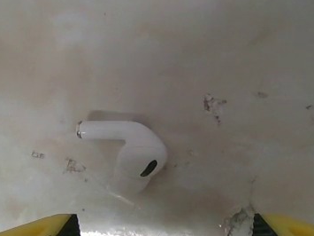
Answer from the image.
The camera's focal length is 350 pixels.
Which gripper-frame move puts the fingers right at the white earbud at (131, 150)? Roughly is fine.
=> Left: 1 cm; up: 0 cm; forward: 3 cm.
